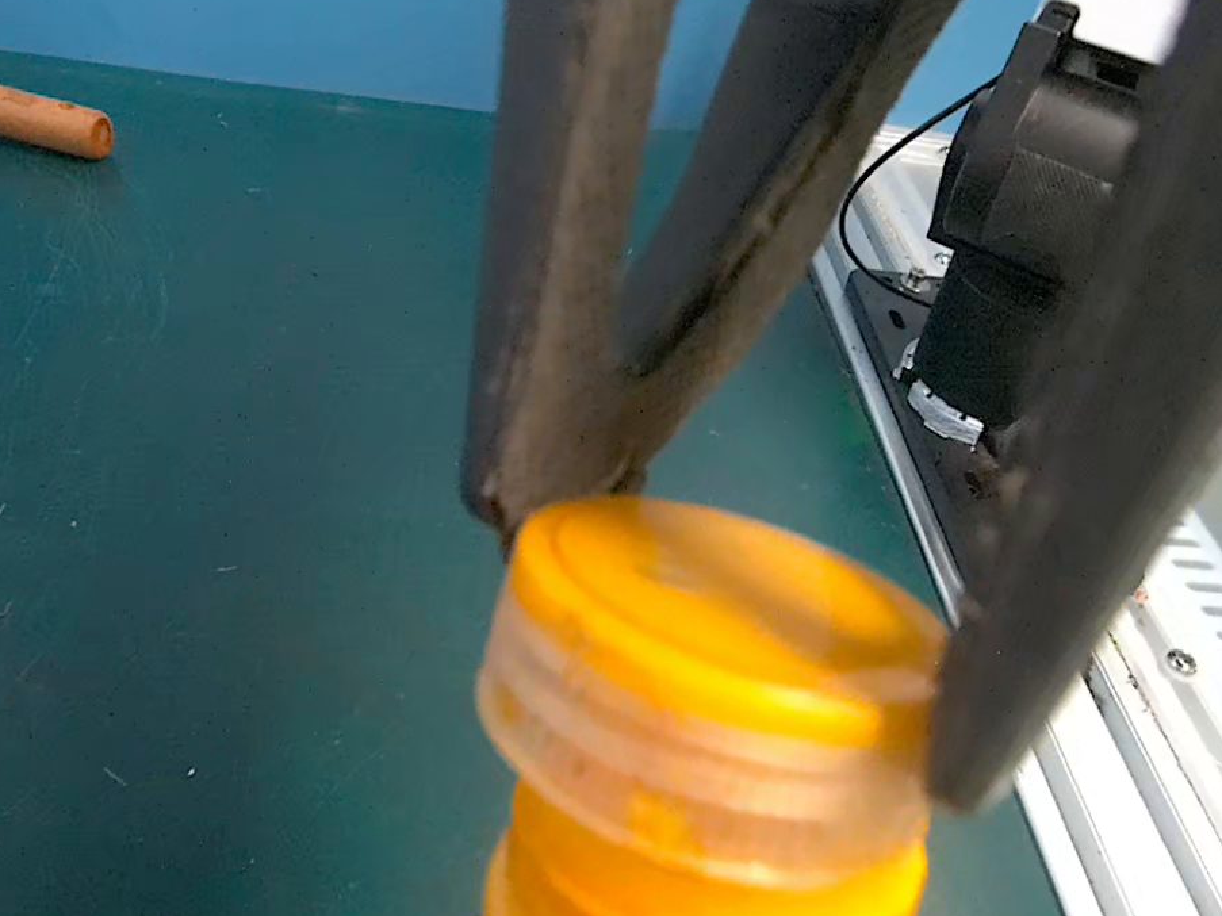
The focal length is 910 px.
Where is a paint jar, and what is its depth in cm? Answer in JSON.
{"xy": [705, 690], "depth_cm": 6.0}
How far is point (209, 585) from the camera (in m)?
0.27
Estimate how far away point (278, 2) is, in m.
0.53
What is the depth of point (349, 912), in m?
0.21
